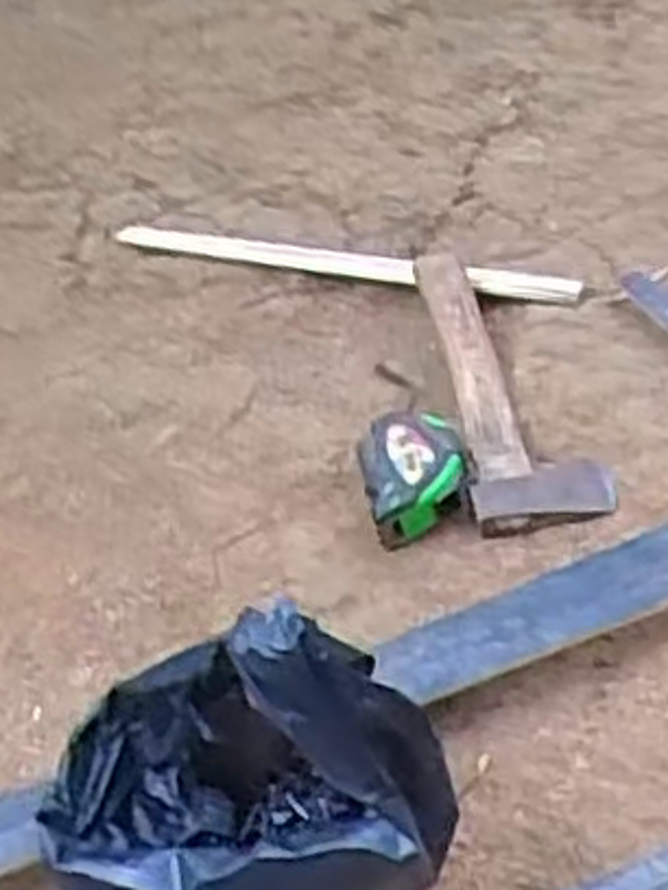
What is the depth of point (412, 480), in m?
0.842
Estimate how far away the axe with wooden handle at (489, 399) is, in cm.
94.2
